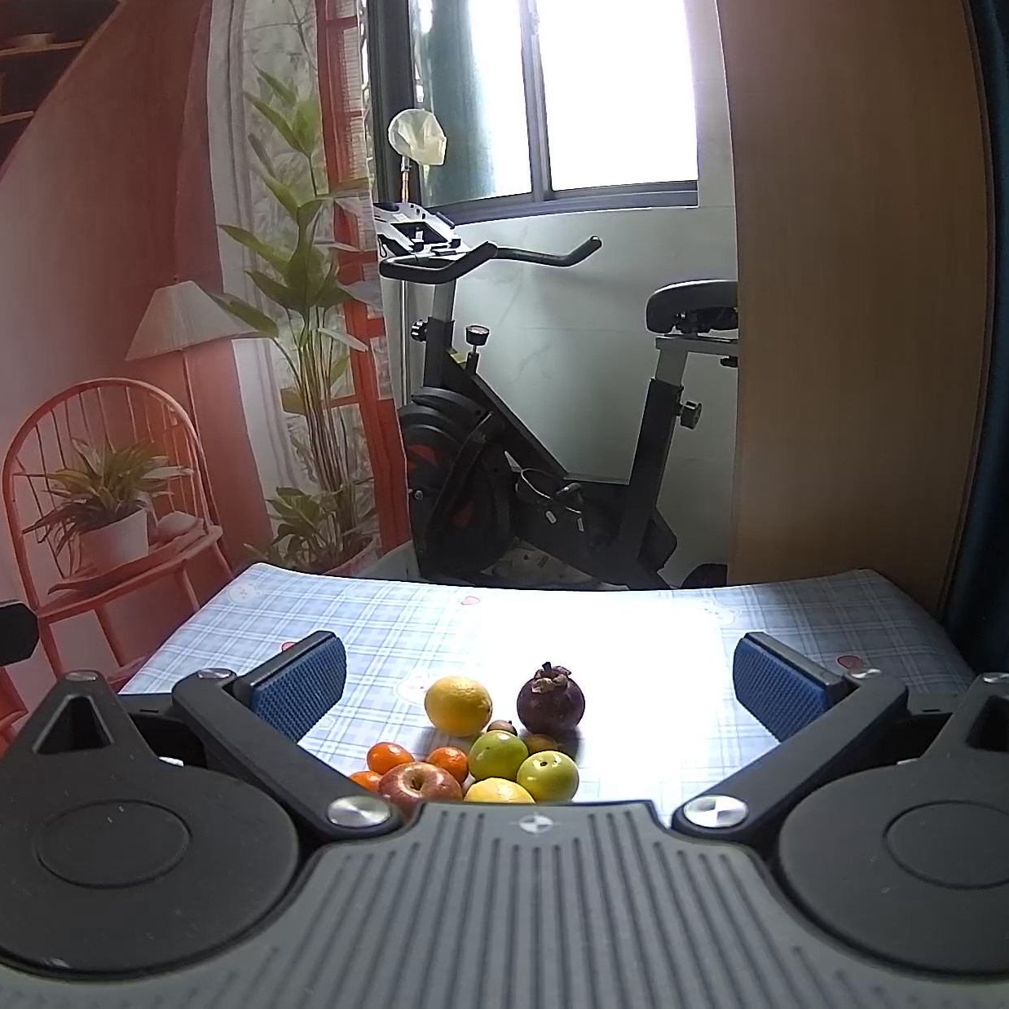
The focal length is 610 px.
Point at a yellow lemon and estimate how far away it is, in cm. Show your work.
Pixel: (456, 702)
Edge pixels: (427, 690), (488, 721)
Apparent size = √((488 - 427)² + (721 - 690)²) = 68 px
Real size ≈ 5.9 cm
Depth = focal length · real size / apparent size = 610 · 5.9 / 68 = 52.9 cm
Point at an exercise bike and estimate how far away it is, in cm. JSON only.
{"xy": [488, 484], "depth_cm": 143.5}
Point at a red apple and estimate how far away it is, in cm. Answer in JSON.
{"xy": [416, 782], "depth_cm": 40.1}
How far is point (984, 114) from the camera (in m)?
0.426
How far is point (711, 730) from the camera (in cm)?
48.7
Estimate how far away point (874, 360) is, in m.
0.612
